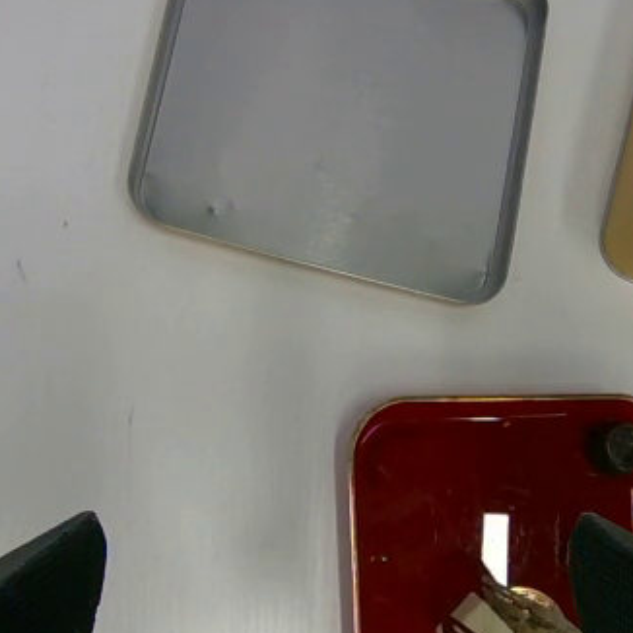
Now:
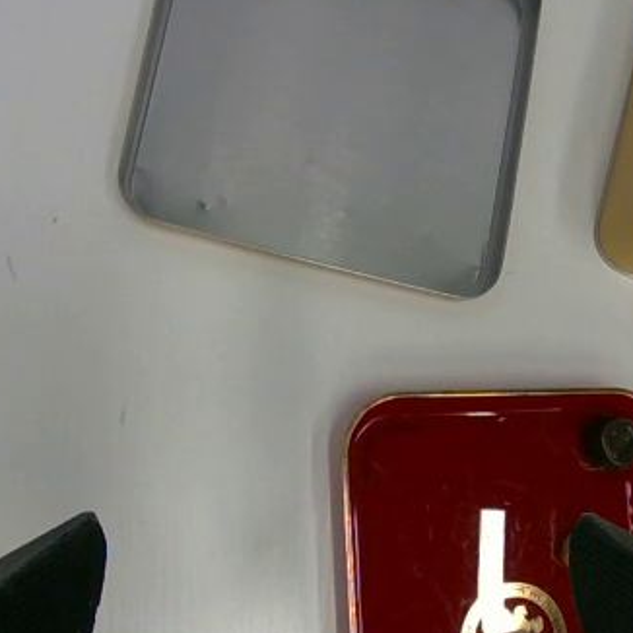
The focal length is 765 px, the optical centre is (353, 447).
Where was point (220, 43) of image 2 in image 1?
[229, 50]
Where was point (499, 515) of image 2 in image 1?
[504, 519]
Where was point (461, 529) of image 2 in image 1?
[465, 533]
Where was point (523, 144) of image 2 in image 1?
[529, 151]
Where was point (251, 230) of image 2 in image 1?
[259, 235]
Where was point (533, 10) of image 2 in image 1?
[539, 19]
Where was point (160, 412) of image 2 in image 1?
[167, 415]
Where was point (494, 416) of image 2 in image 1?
[499, 421]
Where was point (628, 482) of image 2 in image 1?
[632, 488]
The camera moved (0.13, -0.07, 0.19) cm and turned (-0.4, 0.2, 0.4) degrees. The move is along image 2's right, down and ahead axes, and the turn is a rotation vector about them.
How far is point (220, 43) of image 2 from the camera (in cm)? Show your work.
In image 1: (229, 50)
Lens distortion: small
Without the rotation = (229, 50) rotated by (0.4, -0.2, -0.4) degrees = (223, 44)
Disparity in x = 223 - 220 = 3 px, too small to triangulate
Estimated depth ~ 36.0 cm
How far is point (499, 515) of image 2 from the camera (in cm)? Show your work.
In image 1: (504, 519)
Lens distortion: small
Without the rotation = (504, 519) rotated by (0.4, -0.2, -0.4) degrees = (502, 513)
Disparity in x = 502 - 499 = 3 px, too small to triangulate
Estimated depth ~ 37.3 cm
